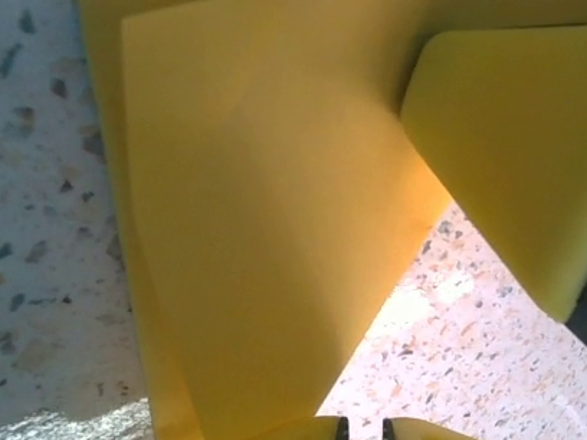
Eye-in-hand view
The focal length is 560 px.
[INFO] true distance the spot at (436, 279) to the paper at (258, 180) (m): 0.050
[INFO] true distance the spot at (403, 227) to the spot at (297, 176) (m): 0.026
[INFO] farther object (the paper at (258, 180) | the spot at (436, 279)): spot at (436, 279)
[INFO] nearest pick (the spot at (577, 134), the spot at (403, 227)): spot at (577, 134)
